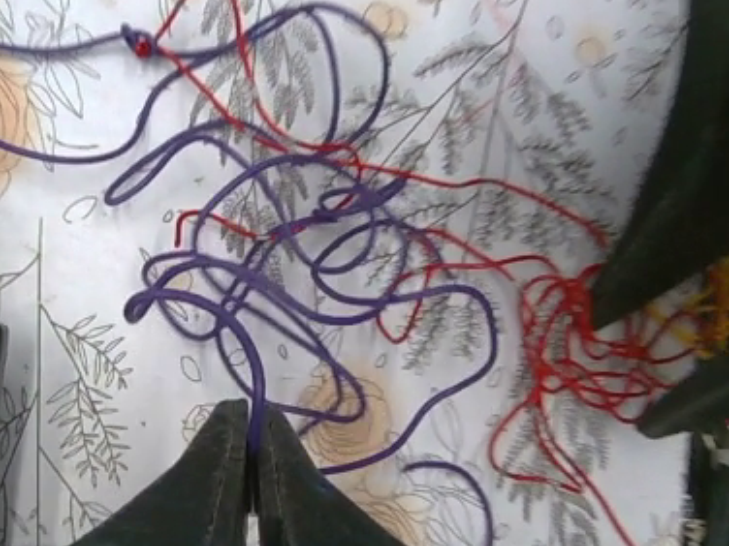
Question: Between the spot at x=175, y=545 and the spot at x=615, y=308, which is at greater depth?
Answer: spot at x=615, y=308

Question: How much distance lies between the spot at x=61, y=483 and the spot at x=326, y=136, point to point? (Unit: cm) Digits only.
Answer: 13

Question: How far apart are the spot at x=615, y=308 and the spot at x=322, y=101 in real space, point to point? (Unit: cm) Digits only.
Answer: 11

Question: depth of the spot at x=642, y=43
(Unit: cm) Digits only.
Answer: 26

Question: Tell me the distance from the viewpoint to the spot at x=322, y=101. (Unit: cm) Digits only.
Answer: 23

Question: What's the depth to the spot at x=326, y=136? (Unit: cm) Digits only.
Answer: 23

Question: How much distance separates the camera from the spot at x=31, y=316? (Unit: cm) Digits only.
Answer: 20

